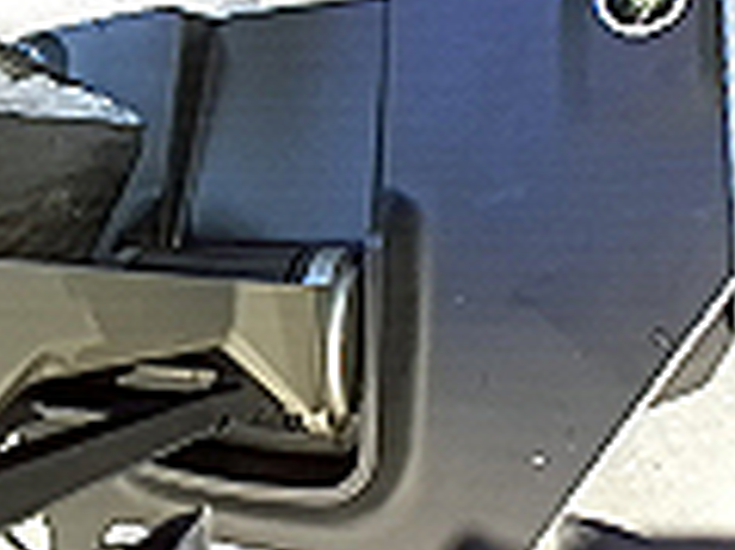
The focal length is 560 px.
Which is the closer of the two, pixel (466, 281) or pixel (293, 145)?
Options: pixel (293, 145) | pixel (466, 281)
pixel (466, 281)

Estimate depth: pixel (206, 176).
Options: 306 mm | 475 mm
475 mm

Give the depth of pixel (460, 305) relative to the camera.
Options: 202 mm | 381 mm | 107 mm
381 mm

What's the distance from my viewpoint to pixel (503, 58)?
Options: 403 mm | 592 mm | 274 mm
403 mm

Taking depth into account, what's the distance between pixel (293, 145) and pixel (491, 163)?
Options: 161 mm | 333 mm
161 mm

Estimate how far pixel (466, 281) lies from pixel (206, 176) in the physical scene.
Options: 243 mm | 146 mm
243 mm

